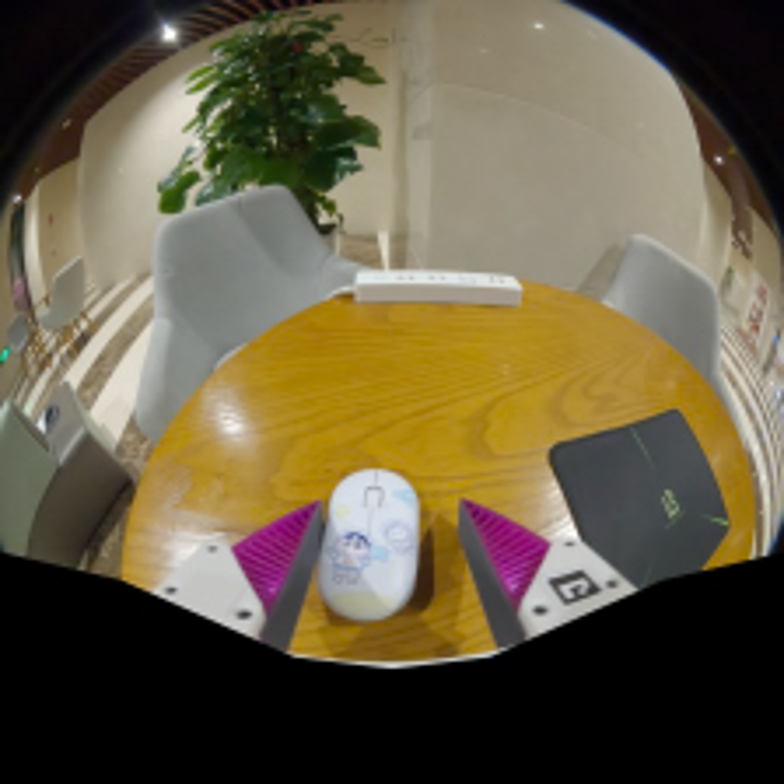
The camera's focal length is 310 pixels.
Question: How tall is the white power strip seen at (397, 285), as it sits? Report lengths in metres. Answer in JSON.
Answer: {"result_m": 0.030}

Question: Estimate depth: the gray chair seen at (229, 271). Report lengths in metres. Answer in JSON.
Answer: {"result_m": 0.764}

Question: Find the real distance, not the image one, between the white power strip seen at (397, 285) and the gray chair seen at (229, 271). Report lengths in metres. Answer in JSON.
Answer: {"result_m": 0.652}

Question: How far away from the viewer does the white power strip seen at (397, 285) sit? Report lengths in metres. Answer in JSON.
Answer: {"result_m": 0.390}

